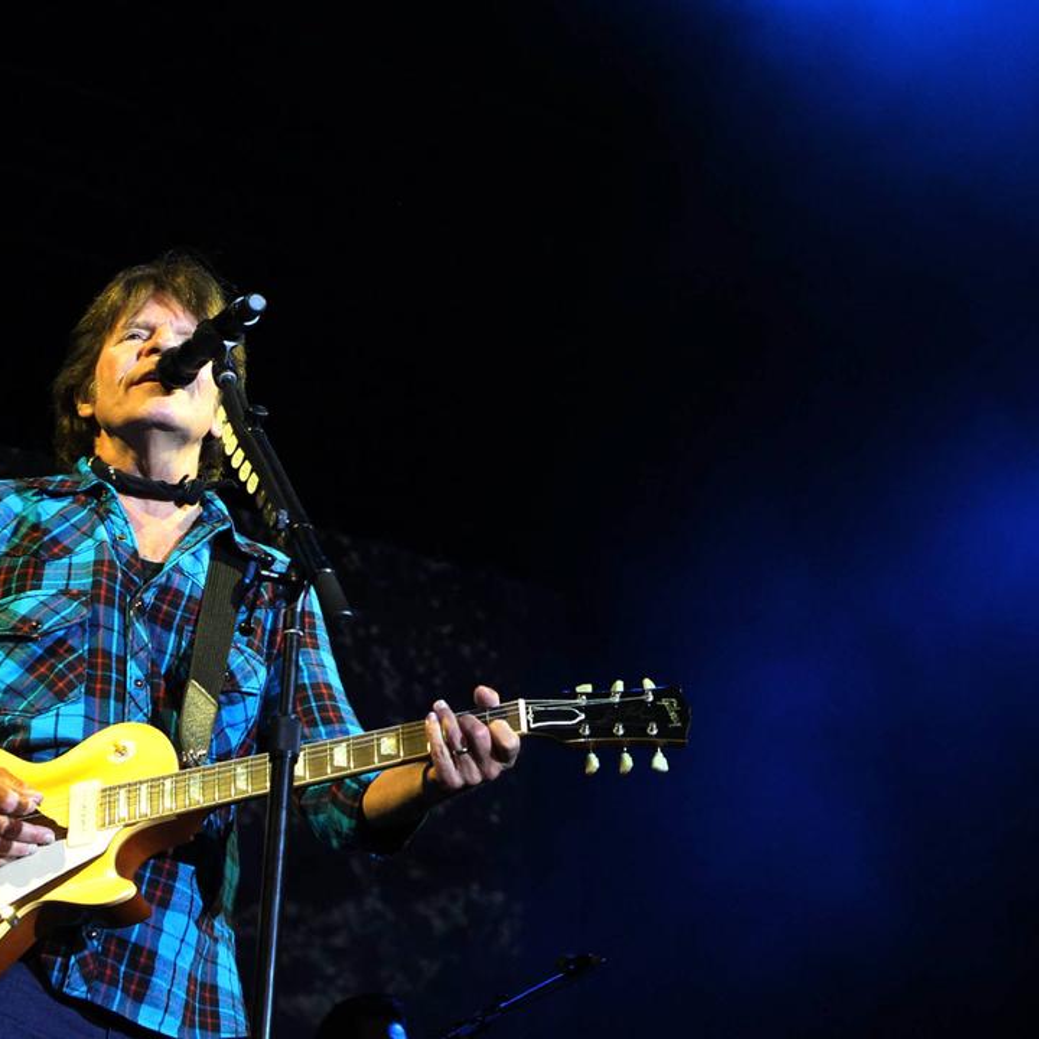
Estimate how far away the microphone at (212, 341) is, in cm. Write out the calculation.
Opposite edges: (158, 380), (266, 299)
Actual size across the view ~ 23.0 cm
Size in the image = sqrt((266 - 158)**2 + (380 - 299)**2) = 135 px
Focal length ~ 1660 px
Depth = focal length * actual size / size in the image = 1660 * 23.0 / 135 = 282.8 cm
